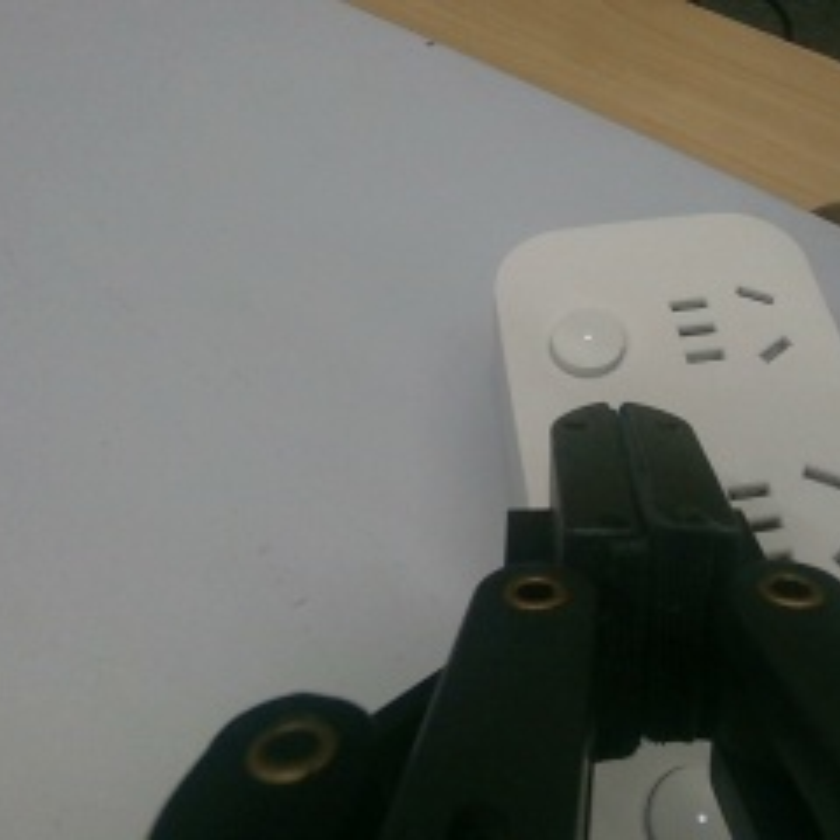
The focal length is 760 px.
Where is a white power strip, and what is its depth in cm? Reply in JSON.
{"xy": [663, 313], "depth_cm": 15.3}
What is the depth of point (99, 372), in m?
0.18
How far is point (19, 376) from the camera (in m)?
0.18
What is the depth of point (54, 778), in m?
0.14
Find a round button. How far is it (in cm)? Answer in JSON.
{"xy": [586, 344], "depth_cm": 14.7}
